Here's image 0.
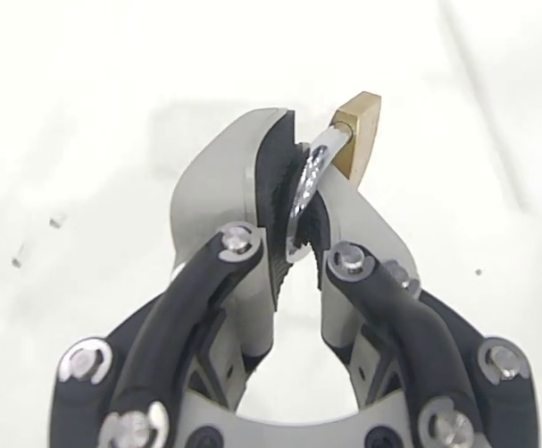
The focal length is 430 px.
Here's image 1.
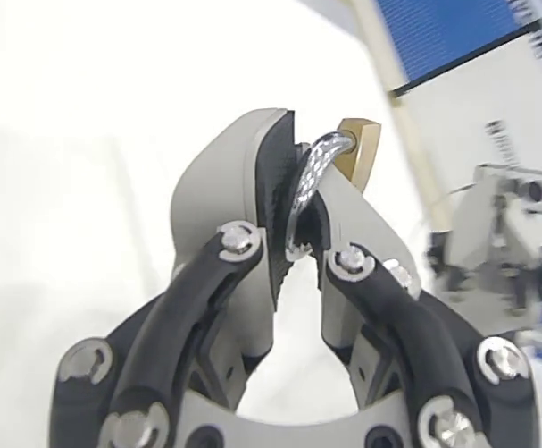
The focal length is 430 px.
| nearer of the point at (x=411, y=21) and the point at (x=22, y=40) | point at (x=22, y=40) |
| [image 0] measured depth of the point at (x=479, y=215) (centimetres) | 21.3 |
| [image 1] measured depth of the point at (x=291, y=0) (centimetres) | 52.8 |
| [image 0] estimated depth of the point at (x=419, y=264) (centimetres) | 21.7 |
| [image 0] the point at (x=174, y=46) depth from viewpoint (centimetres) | 17.7 |
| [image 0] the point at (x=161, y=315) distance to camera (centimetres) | 8.1 |
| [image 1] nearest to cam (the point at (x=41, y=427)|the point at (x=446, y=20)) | point at (x=41, y=427) |
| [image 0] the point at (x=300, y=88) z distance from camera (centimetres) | 18.7 |
